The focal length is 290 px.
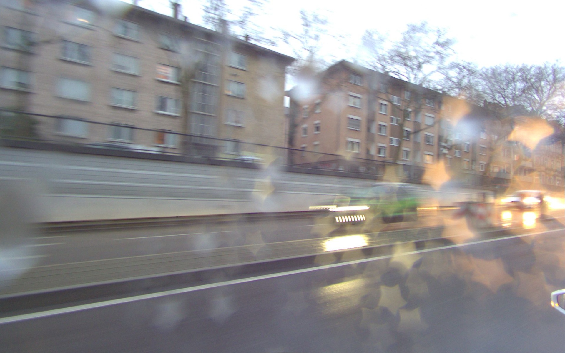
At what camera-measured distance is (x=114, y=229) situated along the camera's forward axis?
1145 centimetres

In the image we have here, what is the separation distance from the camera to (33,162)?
404 inches

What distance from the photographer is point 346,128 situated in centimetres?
3562

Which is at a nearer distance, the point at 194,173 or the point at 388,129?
the point at 194,173

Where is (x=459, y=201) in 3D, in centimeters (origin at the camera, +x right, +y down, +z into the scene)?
(553, 71, 918)

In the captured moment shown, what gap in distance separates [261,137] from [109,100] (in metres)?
13.6

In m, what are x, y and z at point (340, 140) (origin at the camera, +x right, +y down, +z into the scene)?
(6.82, -4.49, 35.19)

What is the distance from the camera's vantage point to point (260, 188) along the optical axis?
48.8 feet

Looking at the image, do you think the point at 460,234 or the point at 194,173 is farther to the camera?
the point at 194,173

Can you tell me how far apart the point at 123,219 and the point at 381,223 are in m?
9.50

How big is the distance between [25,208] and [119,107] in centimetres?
1569

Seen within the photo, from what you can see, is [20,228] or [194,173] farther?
[194,173]

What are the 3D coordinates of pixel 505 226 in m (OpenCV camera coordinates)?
(6.41, 1.34, 8.43)

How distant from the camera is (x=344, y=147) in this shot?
35.5 meters

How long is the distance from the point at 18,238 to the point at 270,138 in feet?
74.3

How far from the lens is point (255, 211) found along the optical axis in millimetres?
14656

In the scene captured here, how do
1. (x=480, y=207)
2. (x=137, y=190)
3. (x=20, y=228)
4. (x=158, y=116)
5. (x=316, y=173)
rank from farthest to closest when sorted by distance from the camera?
(x=158, y=116)
(x=316, y=173)
(x=137, y=190)
(x=20, y=228)
(x=480, y=207)

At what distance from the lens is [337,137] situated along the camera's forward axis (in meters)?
35.3

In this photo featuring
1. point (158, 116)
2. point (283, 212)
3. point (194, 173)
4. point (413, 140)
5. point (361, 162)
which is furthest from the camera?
point (413, 140)

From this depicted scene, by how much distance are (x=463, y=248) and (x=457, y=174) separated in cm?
219

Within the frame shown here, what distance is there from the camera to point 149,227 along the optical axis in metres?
12.1

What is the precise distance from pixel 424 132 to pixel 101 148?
43212 mm

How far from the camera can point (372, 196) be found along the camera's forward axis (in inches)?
376
